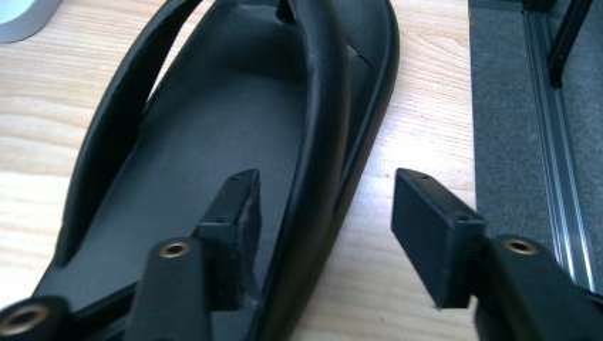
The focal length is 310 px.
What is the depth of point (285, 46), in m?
0.187
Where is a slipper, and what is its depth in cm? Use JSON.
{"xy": [266, 103], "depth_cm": 17.3}
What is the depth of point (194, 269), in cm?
6.1
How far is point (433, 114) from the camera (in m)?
0.174
